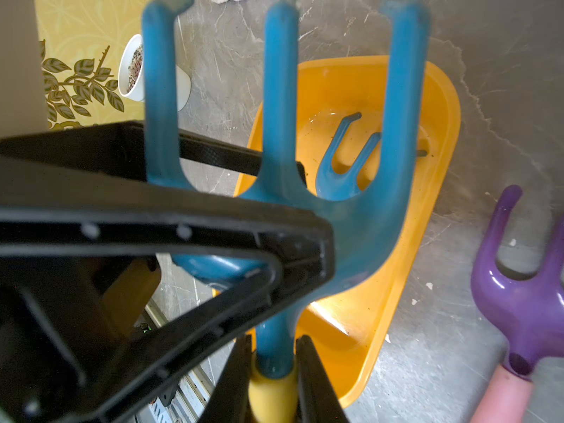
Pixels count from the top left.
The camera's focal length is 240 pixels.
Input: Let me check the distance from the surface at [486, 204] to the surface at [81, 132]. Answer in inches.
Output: approx 9.7in
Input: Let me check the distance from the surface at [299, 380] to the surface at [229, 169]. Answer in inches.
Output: approx 3.2in
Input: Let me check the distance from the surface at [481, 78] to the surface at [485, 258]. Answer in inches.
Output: approx 5.1in
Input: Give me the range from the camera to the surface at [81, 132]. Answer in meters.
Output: It's 0.077m away.
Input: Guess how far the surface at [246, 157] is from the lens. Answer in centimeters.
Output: Roughly 10.7cm from the viewpoint.
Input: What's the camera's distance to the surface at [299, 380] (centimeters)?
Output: 7.3cm from the camera.
